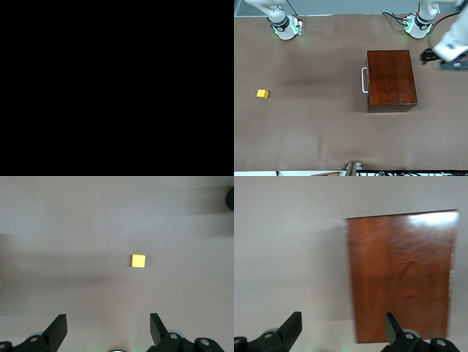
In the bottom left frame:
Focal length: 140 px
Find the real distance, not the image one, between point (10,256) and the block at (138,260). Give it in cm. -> 57.4 centimeters
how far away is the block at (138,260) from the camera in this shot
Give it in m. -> 0.574 meters
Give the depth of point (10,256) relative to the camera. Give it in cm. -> 63.2 centimeters
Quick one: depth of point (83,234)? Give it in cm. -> 60.5 centimeters
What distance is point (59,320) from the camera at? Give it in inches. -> 5.5 inches
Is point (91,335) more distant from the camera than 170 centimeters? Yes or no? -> No
